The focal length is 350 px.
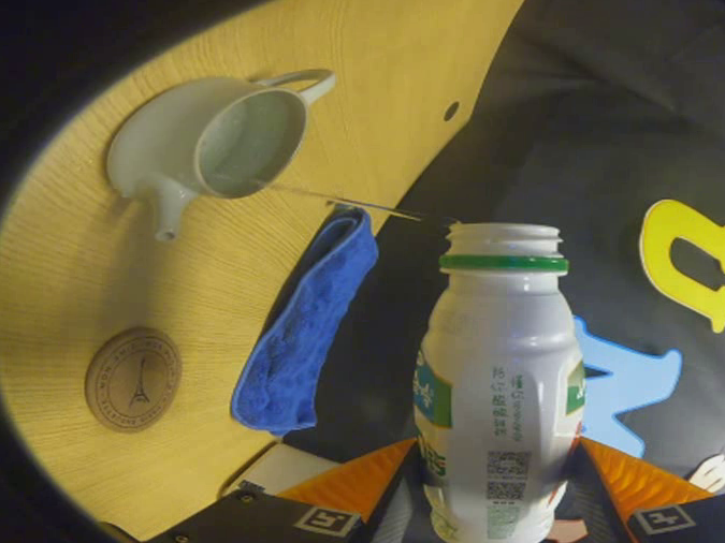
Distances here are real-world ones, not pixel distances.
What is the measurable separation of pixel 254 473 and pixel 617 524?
0.43 metres

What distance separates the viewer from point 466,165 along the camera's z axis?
0.62 metres

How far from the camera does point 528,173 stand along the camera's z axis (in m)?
0.58

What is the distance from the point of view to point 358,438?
486 mm

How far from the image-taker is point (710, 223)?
43.3 centimetres

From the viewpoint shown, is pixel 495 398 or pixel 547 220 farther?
pixel 547 220

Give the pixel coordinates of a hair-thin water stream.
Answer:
[333,199]

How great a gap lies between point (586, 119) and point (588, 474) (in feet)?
2.51

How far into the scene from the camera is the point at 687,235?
1.479 feet

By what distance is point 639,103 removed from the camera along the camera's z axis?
0.54m

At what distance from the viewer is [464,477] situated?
0.302 feet

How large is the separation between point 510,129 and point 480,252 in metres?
0.66

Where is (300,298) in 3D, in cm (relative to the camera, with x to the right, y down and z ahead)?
(-6.7, 3.0, 37.5)

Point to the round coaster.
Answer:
(132, 379)

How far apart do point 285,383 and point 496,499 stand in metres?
0.33

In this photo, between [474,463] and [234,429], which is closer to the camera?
[474,463]

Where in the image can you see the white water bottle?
[499, 398]

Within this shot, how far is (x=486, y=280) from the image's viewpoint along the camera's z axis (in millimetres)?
95

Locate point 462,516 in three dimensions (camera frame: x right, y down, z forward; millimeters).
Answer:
(30, 99, 95)

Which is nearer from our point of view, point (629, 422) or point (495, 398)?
point (495, 398)
